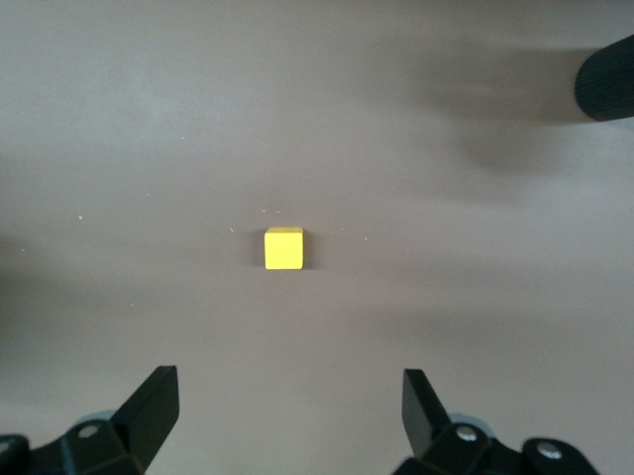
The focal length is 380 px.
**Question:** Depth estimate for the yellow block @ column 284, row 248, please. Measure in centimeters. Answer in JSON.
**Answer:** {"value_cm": 50.8}

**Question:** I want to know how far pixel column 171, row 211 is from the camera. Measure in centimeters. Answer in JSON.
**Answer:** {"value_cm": 54.8}

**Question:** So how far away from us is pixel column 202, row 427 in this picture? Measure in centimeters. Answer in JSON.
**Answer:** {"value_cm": 61.3}

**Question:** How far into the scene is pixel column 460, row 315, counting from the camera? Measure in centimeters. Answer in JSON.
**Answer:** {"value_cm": 57.7}

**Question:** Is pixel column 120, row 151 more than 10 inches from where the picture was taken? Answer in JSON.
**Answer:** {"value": true}

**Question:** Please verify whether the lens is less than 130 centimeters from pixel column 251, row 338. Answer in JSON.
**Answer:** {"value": true}

